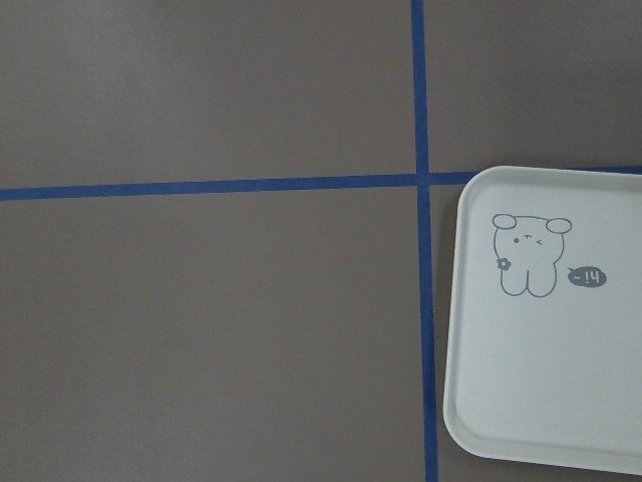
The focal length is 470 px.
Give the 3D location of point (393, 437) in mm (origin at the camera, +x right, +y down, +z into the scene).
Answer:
(57, 153, 368)

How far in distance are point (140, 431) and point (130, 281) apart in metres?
0.124

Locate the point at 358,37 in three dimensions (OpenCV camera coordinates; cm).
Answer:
(3.1, -17.0, 38.5)

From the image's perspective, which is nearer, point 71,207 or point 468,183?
point 468,183

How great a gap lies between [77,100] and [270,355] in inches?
10.84

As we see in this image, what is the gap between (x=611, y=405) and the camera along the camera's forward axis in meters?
0.354

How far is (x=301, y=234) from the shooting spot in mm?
382

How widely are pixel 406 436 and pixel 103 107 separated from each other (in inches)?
14.63

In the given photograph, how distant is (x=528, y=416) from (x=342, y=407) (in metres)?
0.143

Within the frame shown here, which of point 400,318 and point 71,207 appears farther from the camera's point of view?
point 71,207

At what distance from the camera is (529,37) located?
372 mm

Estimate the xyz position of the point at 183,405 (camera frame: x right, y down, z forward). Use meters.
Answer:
(-0.114, 0.133, 0.384)

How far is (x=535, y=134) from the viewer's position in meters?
0.369

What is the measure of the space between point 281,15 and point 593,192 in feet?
0.948

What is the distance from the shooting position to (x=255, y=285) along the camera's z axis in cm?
38.4

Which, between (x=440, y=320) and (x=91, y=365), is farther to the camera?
(x=91, y=365)

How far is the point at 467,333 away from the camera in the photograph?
36.5 centimetres

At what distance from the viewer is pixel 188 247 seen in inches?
15.37

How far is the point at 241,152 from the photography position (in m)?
0.390

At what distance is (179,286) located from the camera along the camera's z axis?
0.390 m

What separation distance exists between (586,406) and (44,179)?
48.0 centimetres
